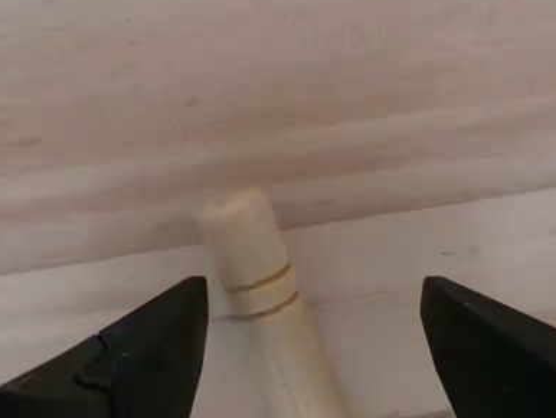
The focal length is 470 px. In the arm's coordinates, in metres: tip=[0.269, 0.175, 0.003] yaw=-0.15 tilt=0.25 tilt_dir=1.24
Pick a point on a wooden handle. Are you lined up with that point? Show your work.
Wooden handle: at (245, 242)
Spot straight below the gripper: (314, 291)
Gap right in the picture ≈ -0.017 m
Gap up in the picture ≈ 0.014 m
Picture right, in the arm's axes = (cos(yaw), sin(yaw)) = (cos(-0.15), sin(-0.15)) = (0.989, -0.149)
Picture up, in the arm's axes = (-sin(yaw), cos(yaw)) = (0.149, 0.989)
Move = gap right × picture right + gap up × picture up = -0.017 × (0.989, -0.149) + 0.014 × (0.149, 0.989) = (-0.015, 0.016) m
Target = tip + move = (0.269, 0.175) + (-0.015, 0.016) = (0.254, 0.191) m
Distance to move = √((-0.015)² + 0.016²) = 0.022 m
Lined up (within 0.02 m)? 0.022 ≥ 0.02, so no
